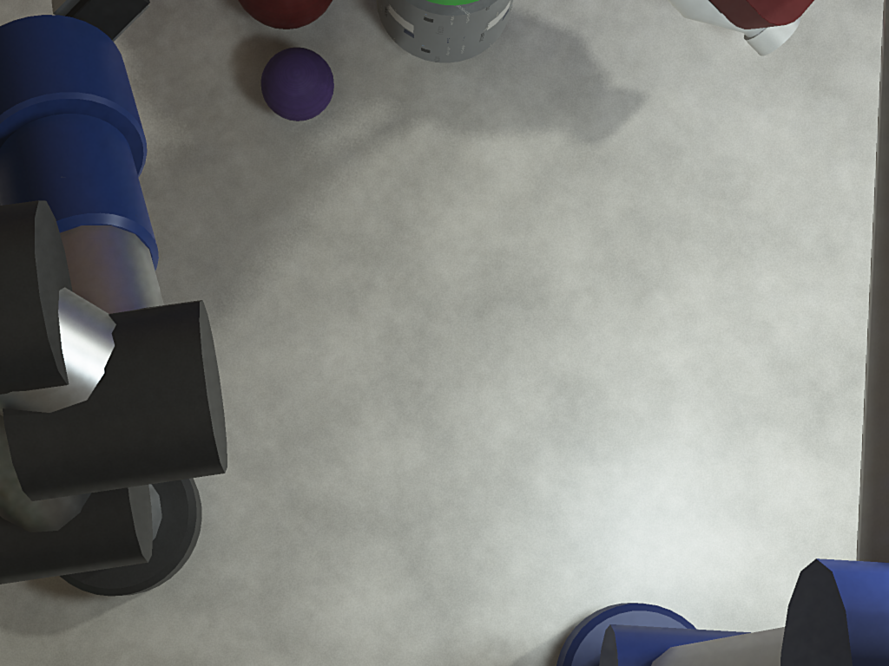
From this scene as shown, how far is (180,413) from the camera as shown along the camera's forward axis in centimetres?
56.5

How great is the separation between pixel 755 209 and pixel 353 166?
0.795ft

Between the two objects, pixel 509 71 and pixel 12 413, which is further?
pixel 509 71

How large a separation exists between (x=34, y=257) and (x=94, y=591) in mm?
362

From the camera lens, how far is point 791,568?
89.6 cm

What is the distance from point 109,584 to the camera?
84.3 cm

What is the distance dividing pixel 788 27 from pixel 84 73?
0.40 m

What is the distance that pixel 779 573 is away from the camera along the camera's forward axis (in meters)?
0.90

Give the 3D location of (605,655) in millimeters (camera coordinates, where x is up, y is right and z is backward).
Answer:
(-155, 78, -745)

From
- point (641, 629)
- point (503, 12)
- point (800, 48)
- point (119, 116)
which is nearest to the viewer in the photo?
point (119, 116)

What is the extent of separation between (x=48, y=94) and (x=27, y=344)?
0.16m

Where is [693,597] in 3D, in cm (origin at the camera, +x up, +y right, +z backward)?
(-15.2, 14.3, -89.1)

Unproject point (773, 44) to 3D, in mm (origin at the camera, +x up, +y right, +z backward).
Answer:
(161, 184, -863)

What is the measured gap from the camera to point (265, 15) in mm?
893

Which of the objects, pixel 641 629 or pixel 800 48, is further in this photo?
pixel 800 48

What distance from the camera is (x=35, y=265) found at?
1.729ft

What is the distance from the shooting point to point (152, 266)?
63.2 cm

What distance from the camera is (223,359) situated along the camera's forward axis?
2.954 feet

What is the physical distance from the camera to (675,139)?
36.77 inches

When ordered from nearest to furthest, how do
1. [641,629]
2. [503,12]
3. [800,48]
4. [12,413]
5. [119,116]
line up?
[12,413], [119,116], [641,629], [503,12], [800,48]

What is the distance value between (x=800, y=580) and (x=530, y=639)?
48.4 cm

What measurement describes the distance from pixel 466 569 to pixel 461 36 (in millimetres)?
305

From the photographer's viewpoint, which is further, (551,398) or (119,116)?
(551,398)
